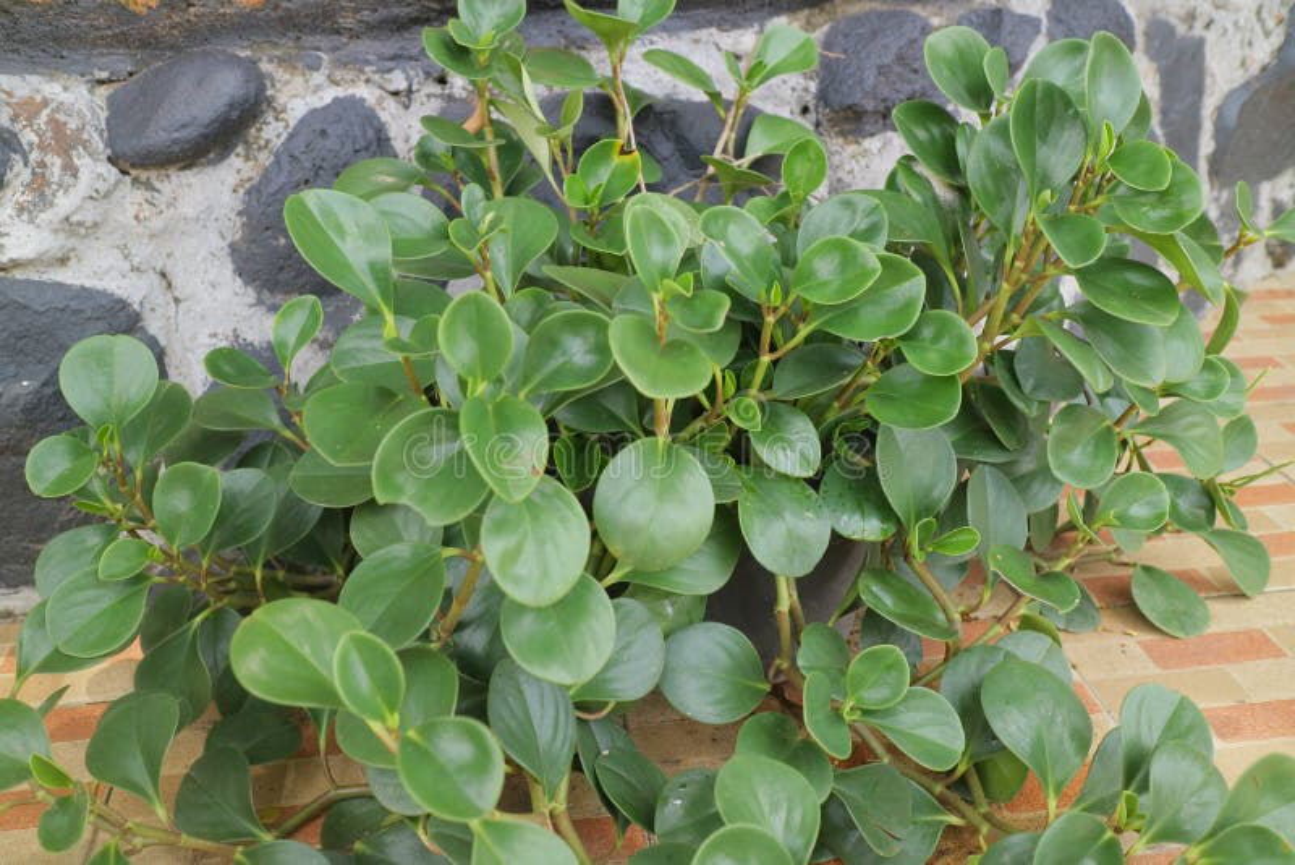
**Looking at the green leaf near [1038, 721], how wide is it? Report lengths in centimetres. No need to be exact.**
Something like 4 centimeters.

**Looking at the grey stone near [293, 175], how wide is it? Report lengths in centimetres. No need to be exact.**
Something like 8 centimeters.

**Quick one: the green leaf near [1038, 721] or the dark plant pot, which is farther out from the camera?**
Farther: the dark plant pot

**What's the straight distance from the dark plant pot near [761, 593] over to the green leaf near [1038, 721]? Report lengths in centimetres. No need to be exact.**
Close to 19 centimeters.

